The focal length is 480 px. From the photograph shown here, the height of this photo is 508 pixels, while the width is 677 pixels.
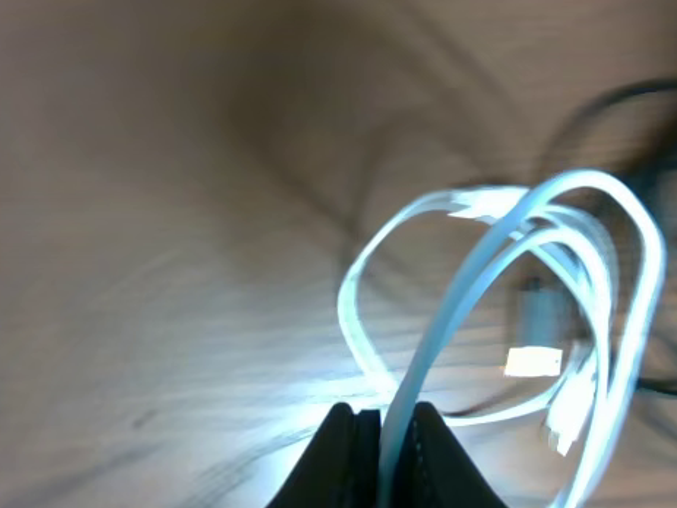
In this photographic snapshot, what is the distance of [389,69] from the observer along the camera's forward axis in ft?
0.645

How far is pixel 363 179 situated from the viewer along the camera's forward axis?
0.653 feet

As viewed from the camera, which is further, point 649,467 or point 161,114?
point 649,467

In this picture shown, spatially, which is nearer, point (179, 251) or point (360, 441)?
point (360, 441)

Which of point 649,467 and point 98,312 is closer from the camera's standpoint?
point 98,312

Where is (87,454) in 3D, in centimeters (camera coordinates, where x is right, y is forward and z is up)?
(-10.1, 20.0, -8.1)

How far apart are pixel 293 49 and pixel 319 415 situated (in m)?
0.152

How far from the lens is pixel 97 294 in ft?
0.641

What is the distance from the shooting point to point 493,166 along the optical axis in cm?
20.2

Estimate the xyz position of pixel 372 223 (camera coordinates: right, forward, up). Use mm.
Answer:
(15, 200, 13)

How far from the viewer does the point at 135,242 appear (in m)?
0.195

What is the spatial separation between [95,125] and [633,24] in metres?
0.232

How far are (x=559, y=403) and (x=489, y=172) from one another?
0.112m

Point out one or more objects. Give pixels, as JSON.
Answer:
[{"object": "white cable", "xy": [551, 243]}]

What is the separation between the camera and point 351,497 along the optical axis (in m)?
0.068

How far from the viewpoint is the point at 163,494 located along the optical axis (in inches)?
7.98

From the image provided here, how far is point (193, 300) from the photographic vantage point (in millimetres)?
198

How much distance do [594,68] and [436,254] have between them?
11.0 centimetres
